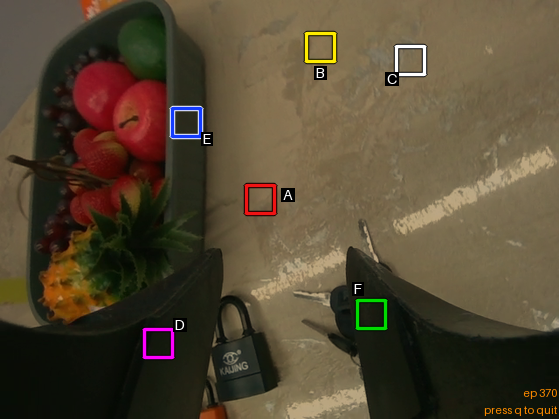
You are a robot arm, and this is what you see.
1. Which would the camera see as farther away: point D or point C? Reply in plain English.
That's point C.
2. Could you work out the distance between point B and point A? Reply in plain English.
Looks like 14.7 cm.
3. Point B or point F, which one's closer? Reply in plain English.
Point F is closest.
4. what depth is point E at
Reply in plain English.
I'd estimate 32.5 cm.
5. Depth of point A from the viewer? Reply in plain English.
It's roughly 32.5 cm from the lens.
